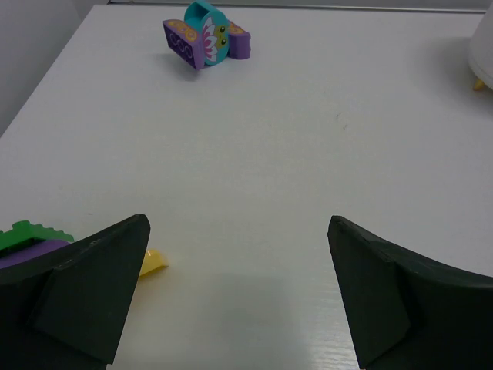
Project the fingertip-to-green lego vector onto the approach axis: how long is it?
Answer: 11mm.
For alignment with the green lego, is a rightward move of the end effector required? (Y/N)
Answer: N.
